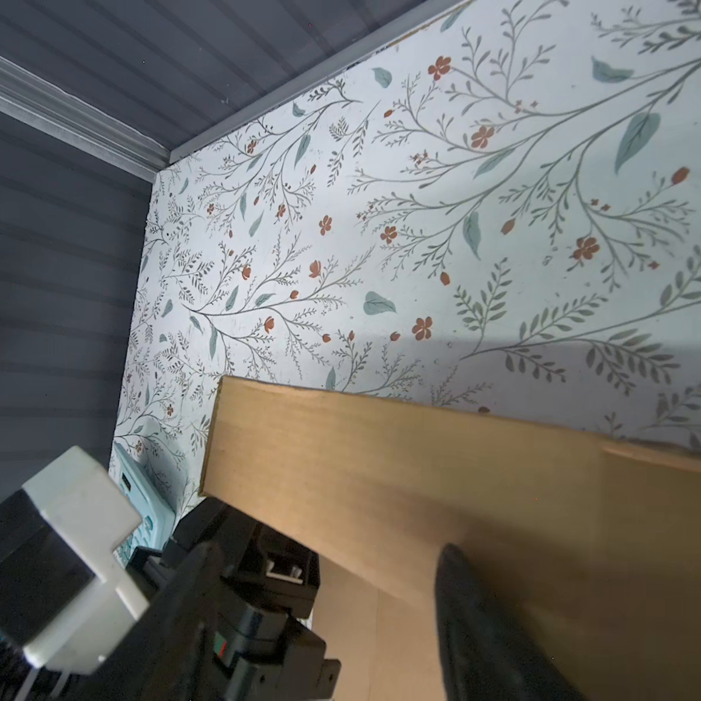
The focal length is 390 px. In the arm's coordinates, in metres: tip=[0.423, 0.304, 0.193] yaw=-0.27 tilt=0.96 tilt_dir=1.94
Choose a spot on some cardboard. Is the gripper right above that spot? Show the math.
Cardboard: at (691, 578)
Where the gripper would land: (378, 553)
Offset right in the image ≈ 0.066 m
Offset up in the image ≈ 0.006 m, after correcting for the viewing angle (in raw pixels, the point is below the landing spot)
Image right, in the arm's axes = (cos(yaw), sin(yaw)) = (cos(-0.27), sin(-0.27)) = (0.964, -0.267)
Image up, in the arm's axes = (-sin(yaw), cos(yaw)) = (0.267, 0.964)
Move = offset right · image right + offset up · image up = 0.066 · (0.964, -0.267) + 0.006 · (0.267, 0.964) = (0.065, -0.012) m
Target = tip + move = (0.423, 0.304) + (0.065, -0.012) = (0.488, 0.292) m
Length of the move = √(0.065² + (-0.012)²) = 0.066 m
Lined up (within 0.02 m)? 0.066 ≥ 0.02, so no
